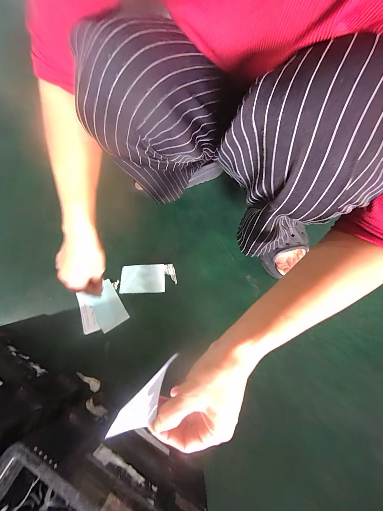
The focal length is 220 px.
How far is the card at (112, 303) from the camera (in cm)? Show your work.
Endpoints: (103, 280), (125, 321)
Real span ≈ 10.3 cm
Span in pixels = √((125 - 103)² + (321 - 280)²) = 47 px
Distance = focal length × real span / span in pixels = 220 × 10.3 / 47 = 48.2 cm
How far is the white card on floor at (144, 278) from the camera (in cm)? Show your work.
Endpoints: (120, 279), (165, 278)
Real span ≈ 10.2 cm
Span in pixels = √((165 - 120)² + (279 - 278)²) = 45 px
Distance = focal length × real span / span in pixels = 220 × 10.2 / 45 = 49.9 cm
